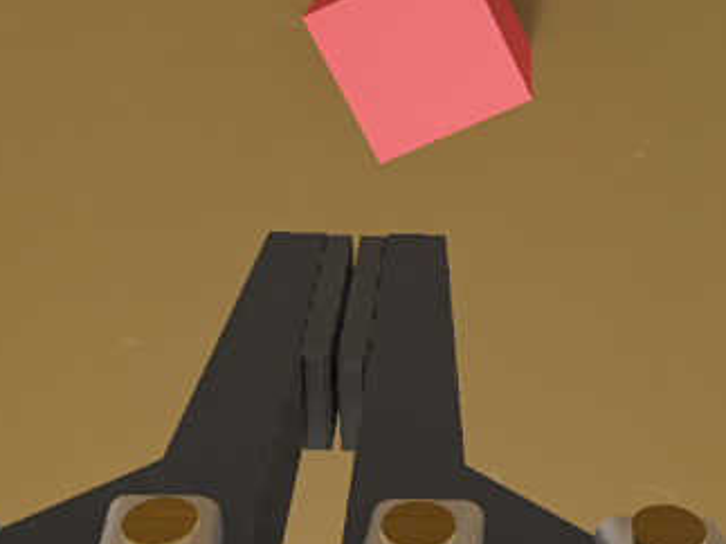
The range from the camera to the block seen at (421, 39) is 20.3 cm.
The point at (59, 264) has a depth from the camera of 26.6 cm.
The distance separating the point at (59, 264) and the block seen at (421, 39) is roughly 10.3 cm.
The depth of the point at (345, 7) is 20.2 cm.
In the real scene, the point at (594, 315) and the point at (66, 75) are separated by 11.7 cm, point to point.
The distance between the camera and the point at (66, 75) comes out to 24.5 cm.
Looking through the camera, the point at (594, 315) is about 25.7 cm away.
